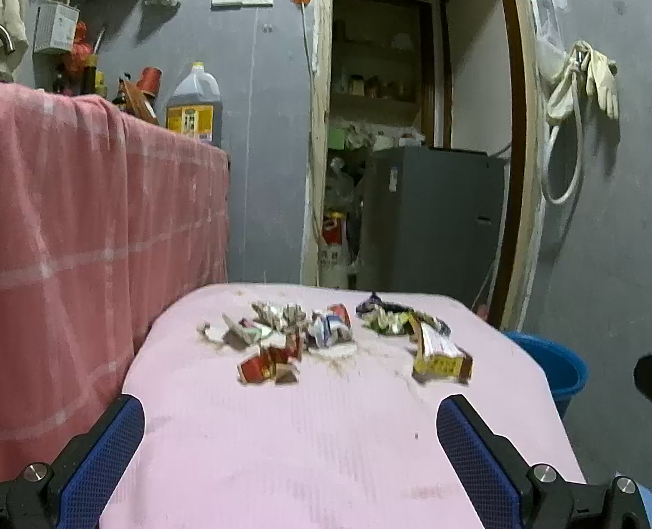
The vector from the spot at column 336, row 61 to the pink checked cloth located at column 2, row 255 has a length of 231 centimetres.
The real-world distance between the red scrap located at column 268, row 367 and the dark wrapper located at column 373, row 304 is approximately 20 centimetres.
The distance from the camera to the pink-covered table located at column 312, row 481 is 19 centimetres.
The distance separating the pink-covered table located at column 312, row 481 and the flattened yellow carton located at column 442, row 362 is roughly 17 centimetres.
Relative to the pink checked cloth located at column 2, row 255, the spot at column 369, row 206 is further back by 155 centimetres.
